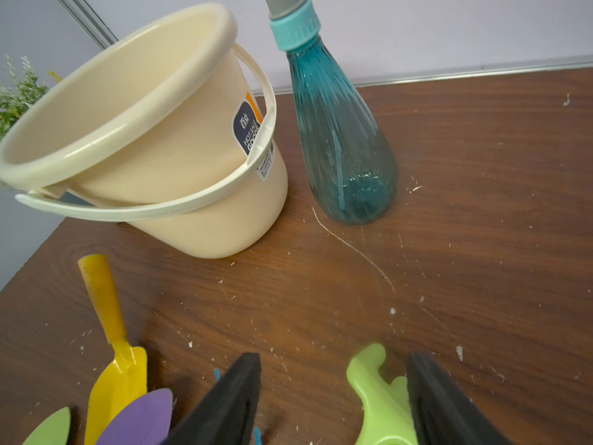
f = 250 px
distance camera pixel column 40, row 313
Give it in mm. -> 419 mm
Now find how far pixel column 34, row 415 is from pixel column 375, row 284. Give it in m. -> 0.413 m
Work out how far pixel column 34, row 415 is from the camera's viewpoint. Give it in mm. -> 318 mm
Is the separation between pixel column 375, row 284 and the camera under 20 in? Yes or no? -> yes
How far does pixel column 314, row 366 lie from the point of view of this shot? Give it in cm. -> 22.4 cm
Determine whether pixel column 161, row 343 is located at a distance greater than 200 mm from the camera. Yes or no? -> yes
